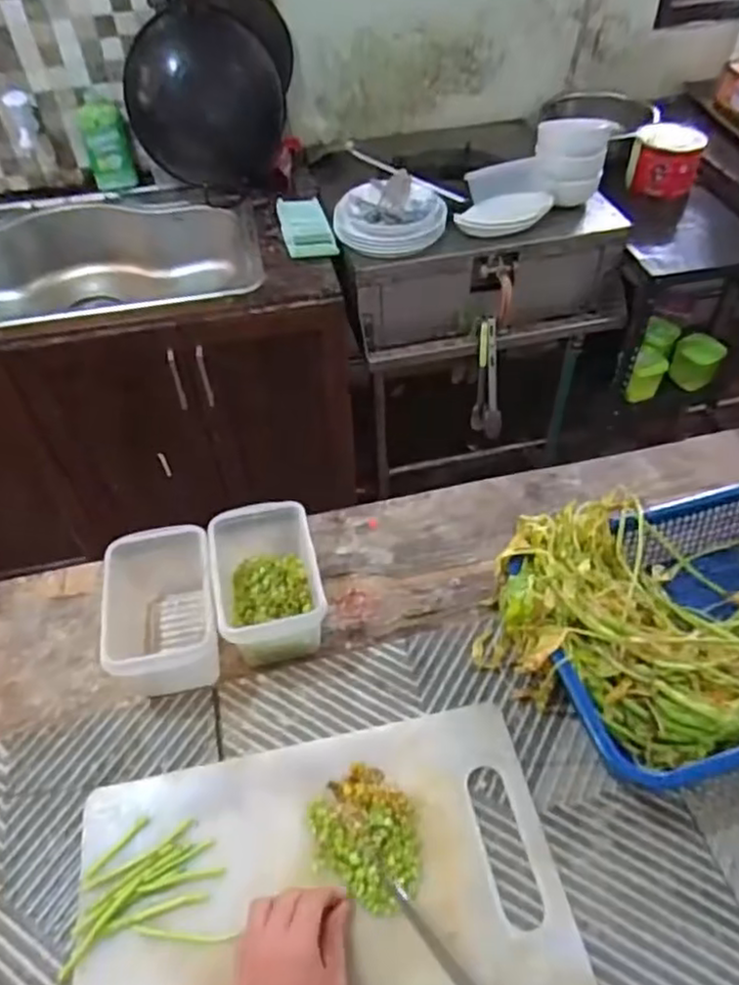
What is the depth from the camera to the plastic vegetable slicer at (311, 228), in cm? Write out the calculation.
Edges: (277, 199), (337, 255)
Real size across the view: about 17.8 cm
Apparent size = sqrt((337 - 277)^2 + (255 - 199)^2) = 82 px
Focal length: about 690 px
Distance from the camera = focal length * real size / apparent size = 690 * 17.8 / 82 = 149.8 cm
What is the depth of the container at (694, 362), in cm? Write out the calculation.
Edges: (709, 335), (680, 388)
Real size across the view: about 14.5 cm
Apparent size = sqrt((709 - 680)^2 + (388 - 335)^2) = 60 px
Distance from the camera = focal length * real size / apparent size = 690 * 14.5 / 60 = 166.8 cm
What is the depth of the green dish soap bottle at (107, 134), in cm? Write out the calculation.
Edges: (90, 89), (120, 190)
Real size across the view: about 24.3 cm
Apparent size = sqrt((120 - 90)^2 + (190 - 89)^2) = 105 px
Distance from the camera = focal length * real size / apparent size = 690 * 24.3 / 105 = 159.7 cm
